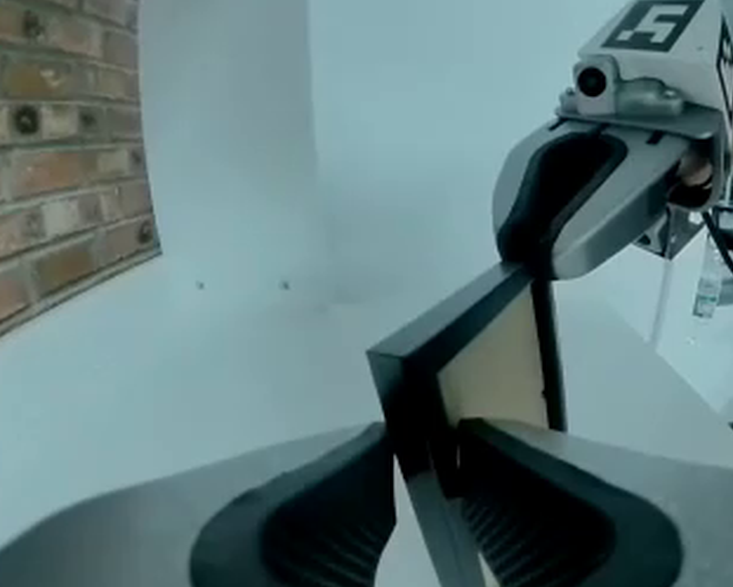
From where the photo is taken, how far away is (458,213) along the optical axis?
69.6cm

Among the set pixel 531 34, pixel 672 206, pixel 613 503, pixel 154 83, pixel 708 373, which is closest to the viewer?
pixel 613 503

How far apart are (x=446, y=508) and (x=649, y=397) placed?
9.52 inches

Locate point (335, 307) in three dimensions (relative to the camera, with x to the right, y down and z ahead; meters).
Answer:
(-0.041, 0.019, 0.475)

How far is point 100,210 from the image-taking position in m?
0.46

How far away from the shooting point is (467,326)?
112 millimetres

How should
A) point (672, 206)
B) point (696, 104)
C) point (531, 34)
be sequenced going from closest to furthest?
1. point (696, 104)
2. point (672, 206)
3. point (531, 34)

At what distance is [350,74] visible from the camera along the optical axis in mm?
622

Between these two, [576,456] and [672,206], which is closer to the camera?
[576,456]

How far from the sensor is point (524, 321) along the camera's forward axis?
13.5cm

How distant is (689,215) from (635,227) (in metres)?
0.10

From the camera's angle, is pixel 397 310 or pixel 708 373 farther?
pixel 708 373

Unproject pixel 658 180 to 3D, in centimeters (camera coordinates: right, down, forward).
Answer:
(13.2, -4.9, 12.3)

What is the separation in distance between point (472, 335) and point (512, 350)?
2.9 cm

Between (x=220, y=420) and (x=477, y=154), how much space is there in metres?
0.62

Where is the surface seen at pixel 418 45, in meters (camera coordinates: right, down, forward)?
(0.087, -0.474, 0.582)

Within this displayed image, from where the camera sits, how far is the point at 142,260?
1.799 ft

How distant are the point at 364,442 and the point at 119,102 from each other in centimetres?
61.3

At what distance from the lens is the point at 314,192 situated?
1.394 ft

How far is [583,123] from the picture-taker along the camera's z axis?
0.556 ft

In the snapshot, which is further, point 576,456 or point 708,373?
point 708,373

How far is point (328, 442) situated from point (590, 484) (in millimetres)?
67

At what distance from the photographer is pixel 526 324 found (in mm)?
137
